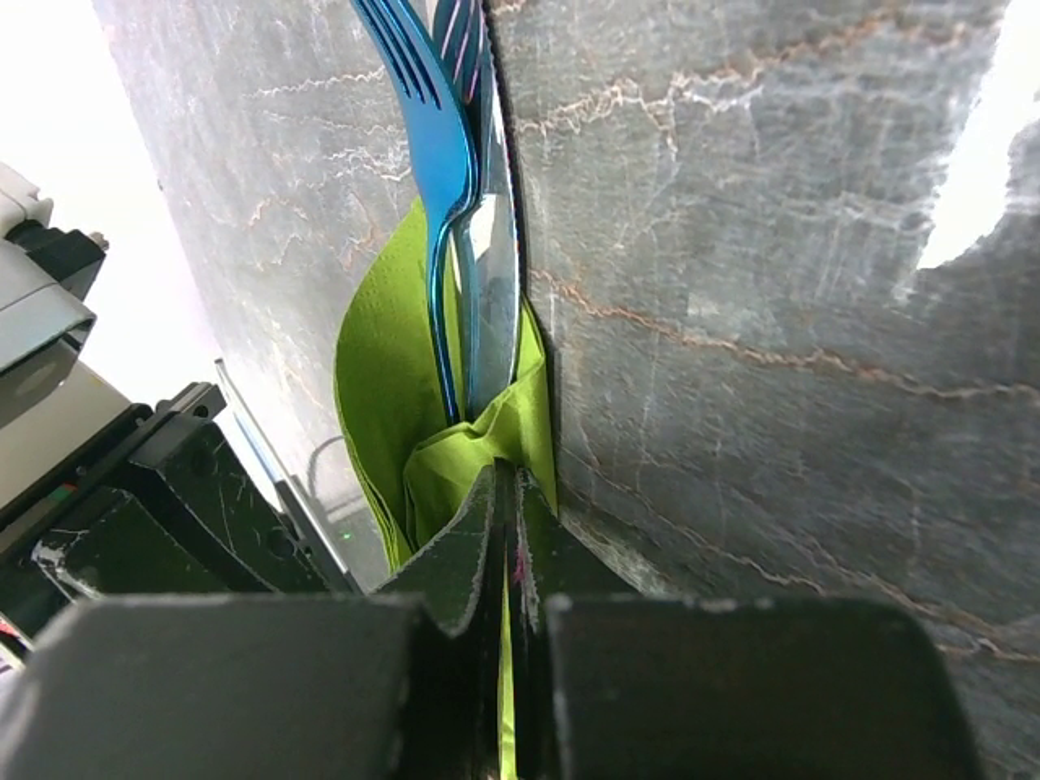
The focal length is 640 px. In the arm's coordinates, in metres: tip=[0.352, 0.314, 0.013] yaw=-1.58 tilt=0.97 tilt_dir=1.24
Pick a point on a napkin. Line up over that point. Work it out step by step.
Napkin: pixel (480, 446)
Spot straight below the gripper: (526, 471)
Error right in the image ≈ -0.002 m
Error up in the image ≈ 0.012 m
Image right, in the arm's axes = (cos(yaw), sin(yaw)) = (cos(-1.58), sin(-1.58)) = (-0.009, -1.000)
Image up, in the arm's axes = (-sin(yaw), cos(yaw)) = (1.000, -0.009)
Move = error right * image right + error up * image up = -0.002 * (-0.009, -1.000) + 0.012 * (1.000, -0.009) = (0.012, 0.002) m
Goal = tip + move = (0.352, 0.314) + (0.012, 0.002) = (0.364, 0.316) m
Distance to move = sqrt(0.012^2 + 0.002^2) = 0.012 m
Lined up to begin with (within 0.02 m)? 0.012 < 0.02, so yes
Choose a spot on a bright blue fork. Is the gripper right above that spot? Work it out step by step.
Bright blue fork: pixel (424, 147)
Spot straight below the gripper: (526, 471)
Error right in the image ≈ -0.023 m
Error up in the image ≈ 0.072 m
Image right, in the arm's axes = (cos(yaw), sin(yaw)) = (cos(-1.58), sin(-1.58)) = (-0.009, -1.000)
Image up, in the arm's axes = (-sin(yaw), cos(yaw)) = (1.000, -0.009)
Move = error right * image right + error up * image up = -0.023 * (-0.009, -1.000) + 0.072 * (1.000, -0.009) = (0.072, 0.022) m
Goal = tip + move = (0.352, 0.314) + (0.072, 0.022) = (0.424, 0.336) m
Distance to move = sqrt(0.072^2 + 0.022^2) = 0.075 m
Lined up (within 0.02 m)? 0.075 >= 0.02, so no
